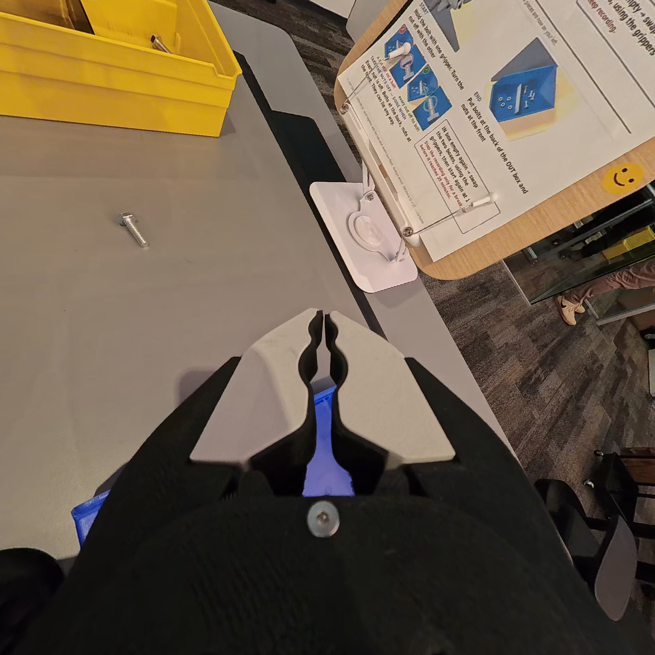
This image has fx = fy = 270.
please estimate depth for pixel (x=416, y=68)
0.321 meters
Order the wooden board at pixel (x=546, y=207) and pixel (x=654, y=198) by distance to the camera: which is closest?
the wooden board at pixel (x=546, y=207)
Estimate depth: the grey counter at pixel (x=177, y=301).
0.312 meters
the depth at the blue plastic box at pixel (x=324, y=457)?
0.326 meters
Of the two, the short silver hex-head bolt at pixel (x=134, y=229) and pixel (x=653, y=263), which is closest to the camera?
the short silver hex-head bolt at pixel (x=134, y=229)
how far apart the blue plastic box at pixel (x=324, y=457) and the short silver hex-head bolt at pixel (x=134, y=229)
0.340 meters
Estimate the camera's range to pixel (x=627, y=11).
0.221 meters
